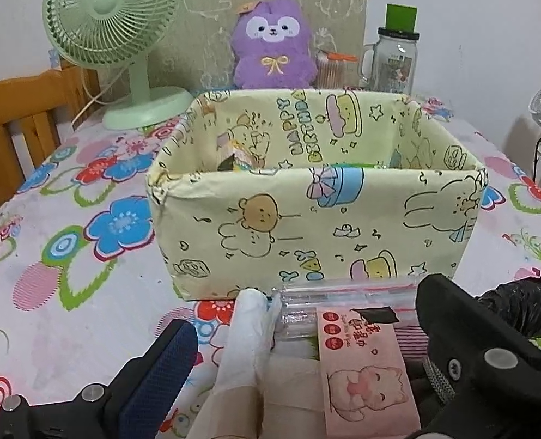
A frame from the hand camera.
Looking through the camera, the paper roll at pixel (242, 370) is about 0.14 m away.
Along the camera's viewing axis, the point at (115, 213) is 0.31 m out.
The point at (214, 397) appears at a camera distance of 0.14 m.
